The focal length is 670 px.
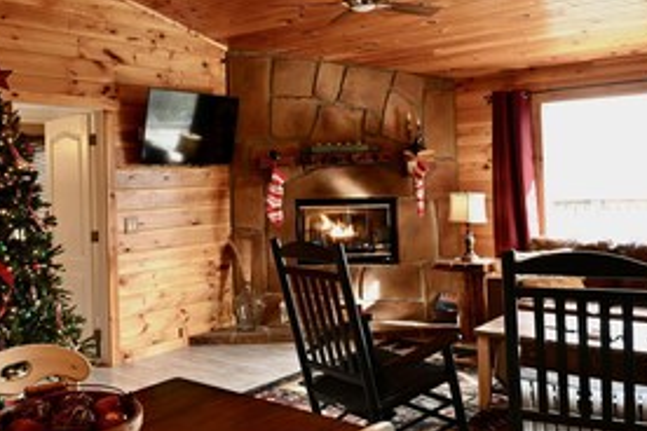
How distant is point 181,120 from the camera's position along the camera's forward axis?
18.0 ft

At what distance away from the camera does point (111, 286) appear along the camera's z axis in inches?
203

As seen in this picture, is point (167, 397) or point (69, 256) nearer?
point (167, 397)

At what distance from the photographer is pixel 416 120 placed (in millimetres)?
7019

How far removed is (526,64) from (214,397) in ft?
18.3

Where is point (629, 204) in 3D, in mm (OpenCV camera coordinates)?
(2967, -143, 7190)

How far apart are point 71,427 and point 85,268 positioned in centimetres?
423

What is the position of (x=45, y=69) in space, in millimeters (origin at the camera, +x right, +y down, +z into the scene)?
(-2024, -1065, 4587)

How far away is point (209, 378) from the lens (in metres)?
4.89

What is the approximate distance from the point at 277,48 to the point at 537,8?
2223 millimetres

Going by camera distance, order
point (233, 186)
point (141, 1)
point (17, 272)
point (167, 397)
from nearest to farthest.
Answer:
point (167, 397), point (17, 272), point (141, 1), point (233, 186)

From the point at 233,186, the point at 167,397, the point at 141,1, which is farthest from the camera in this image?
the point at 233,186

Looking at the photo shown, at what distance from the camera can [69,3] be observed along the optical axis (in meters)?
4.71

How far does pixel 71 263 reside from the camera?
5.33 m

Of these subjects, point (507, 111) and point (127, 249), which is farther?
point (507, 111)

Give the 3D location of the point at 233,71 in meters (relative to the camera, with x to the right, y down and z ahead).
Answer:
(-0.85, -1.34, 6.07)

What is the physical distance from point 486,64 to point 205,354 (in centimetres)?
383

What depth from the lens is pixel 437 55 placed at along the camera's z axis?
6.30 m

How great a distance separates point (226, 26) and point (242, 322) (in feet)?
8.58

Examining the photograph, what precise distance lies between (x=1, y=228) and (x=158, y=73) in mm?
2382

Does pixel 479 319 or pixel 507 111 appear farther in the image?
pixel 507 111

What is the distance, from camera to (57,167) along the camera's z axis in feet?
17.9

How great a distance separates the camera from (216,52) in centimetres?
596
